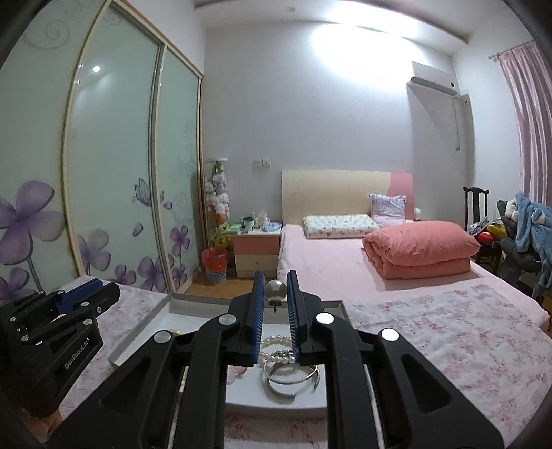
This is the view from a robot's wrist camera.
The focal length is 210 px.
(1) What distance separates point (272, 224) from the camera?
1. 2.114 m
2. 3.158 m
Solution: 1. 2.114 m
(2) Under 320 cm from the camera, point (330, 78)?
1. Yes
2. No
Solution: 1. Yes
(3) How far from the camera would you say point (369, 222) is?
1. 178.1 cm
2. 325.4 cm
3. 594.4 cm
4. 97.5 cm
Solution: 1. 178.1 cm
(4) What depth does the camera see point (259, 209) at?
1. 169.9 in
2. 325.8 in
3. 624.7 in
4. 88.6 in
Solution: 4. 88.6 in
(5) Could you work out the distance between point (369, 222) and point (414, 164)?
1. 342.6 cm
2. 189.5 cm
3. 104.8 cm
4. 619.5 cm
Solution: 3. 104.8 cm
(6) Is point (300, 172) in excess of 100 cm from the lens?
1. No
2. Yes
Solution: 2. Yes
